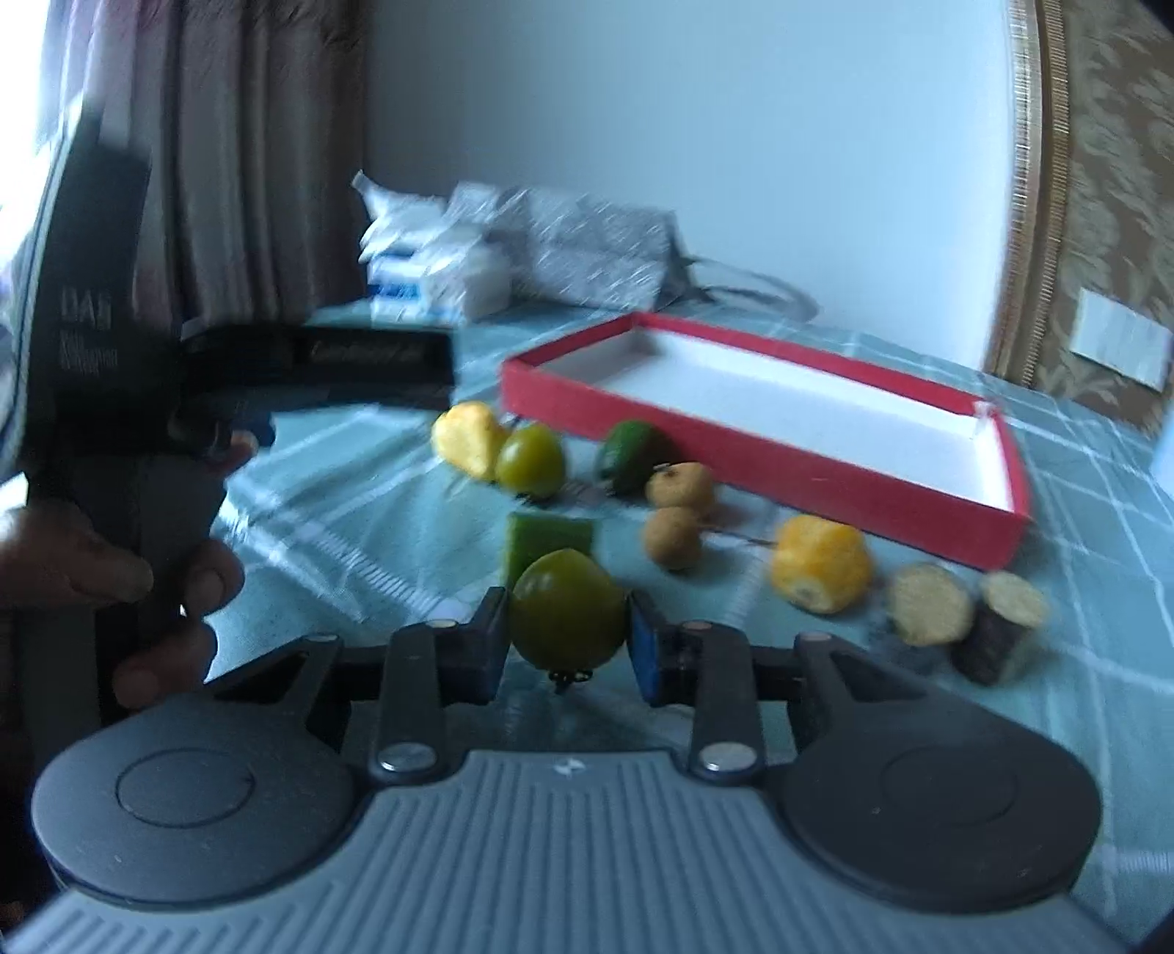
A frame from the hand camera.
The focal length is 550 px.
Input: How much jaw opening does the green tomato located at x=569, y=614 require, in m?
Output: 0.029 m
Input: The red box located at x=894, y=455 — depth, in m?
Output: 0.311 m
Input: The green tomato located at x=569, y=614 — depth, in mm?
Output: 122 mm
